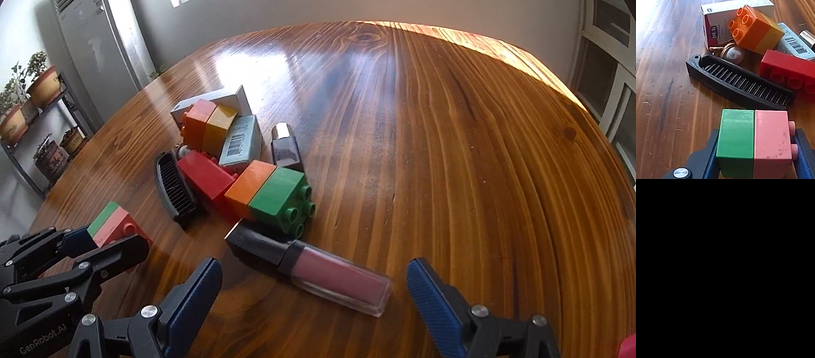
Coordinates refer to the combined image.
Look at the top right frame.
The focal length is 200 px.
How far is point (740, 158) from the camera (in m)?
0.095
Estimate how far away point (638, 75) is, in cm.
18.4
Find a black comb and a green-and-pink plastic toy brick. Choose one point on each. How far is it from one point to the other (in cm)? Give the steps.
Black comb: pixel (739, 81), depth ≈ 17.2 cm
Green-and-pink plastic toy brick: pixel (754, 143), depth ≈ 10.1 cm
Difference across the image ≈ 3.5 cm
Depth difference = 17.2 - 10.1 = 7.1 cm
Total distance = √(difference across the image² + depth difference²) = √(3.5² + 7.1²) = 7.9 cm
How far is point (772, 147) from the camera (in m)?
0.100
